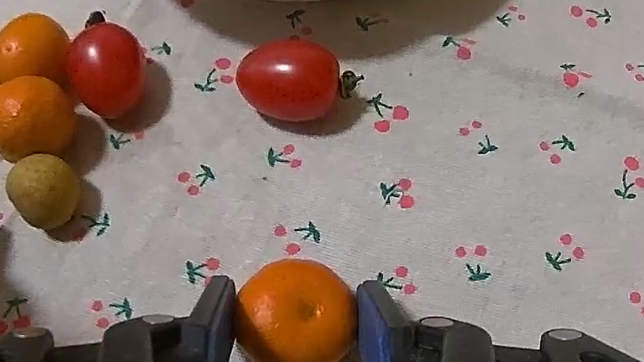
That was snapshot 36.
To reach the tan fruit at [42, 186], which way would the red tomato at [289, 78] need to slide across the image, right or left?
left
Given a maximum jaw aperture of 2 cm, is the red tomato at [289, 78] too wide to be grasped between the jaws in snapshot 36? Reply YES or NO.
YES.
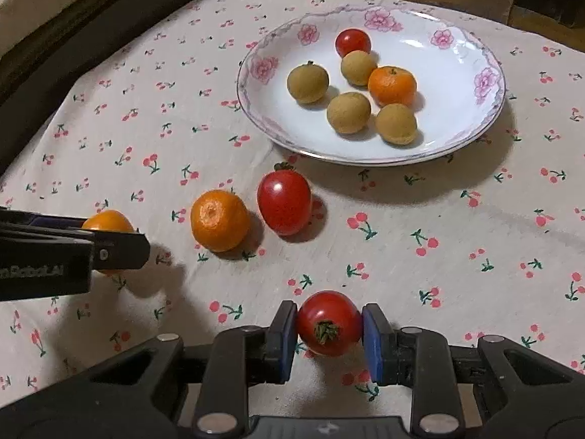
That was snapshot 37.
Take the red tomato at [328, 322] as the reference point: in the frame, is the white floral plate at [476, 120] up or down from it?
up
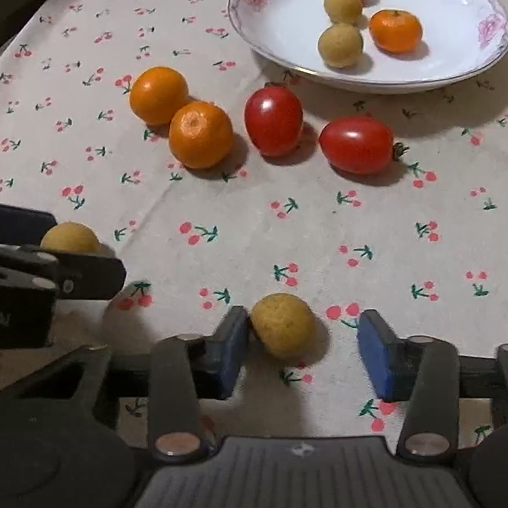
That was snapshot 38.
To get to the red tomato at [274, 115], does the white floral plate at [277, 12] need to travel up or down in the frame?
down
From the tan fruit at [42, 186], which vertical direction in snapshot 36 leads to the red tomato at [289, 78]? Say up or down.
up
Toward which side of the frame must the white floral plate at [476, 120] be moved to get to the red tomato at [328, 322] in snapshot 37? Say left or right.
left
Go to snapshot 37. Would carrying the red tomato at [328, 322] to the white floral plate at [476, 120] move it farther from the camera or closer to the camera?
farther
